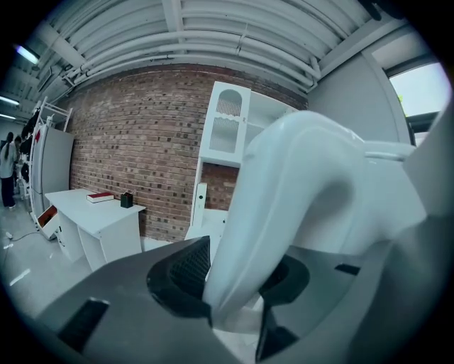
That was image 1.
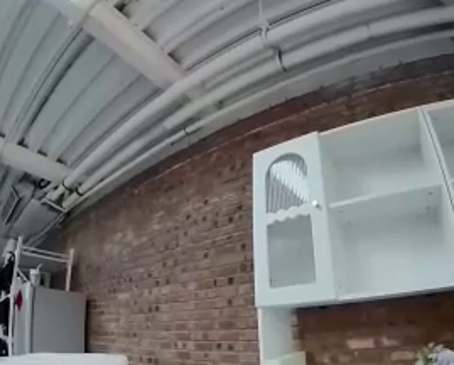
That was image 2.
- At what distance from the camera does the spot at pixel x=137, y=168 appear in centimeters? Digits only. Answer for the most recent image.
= 264.0
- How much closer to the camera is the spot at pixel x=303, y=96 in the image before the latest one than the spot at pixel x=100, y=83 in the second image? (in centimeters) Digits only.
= 101.8
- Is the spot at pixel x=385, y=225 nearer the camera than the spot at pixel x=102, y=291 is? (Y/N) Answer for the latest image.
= Y
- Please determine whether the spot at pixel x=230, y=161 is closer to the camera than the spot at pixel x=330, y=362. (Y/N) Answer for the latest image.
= N
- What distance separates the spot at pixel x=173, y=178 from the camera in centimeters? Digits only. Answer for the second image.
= 219.3
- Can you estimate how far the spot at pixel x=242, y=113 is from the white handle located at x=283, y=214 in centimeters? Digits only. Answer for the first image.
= 88.9
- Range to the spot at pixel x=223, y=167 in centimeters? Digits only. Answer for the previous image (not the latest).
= 108.5
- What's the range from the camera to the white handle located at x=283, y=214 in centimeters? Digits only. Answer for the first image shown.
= 4.6
